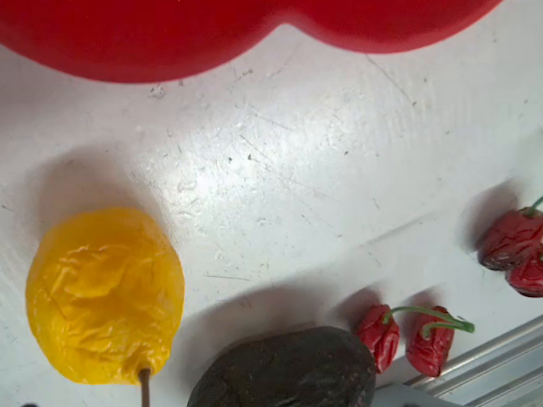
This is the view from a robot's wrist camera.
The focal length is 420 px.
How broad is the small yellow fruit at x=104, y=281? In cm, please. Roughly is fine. 5 centimeters
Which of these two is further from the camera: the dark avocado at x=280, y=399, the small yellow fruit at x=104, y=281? The dark avocado
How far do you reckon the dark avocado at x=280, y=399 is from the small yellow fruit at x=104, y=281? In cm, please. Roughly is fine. 9 centimeters
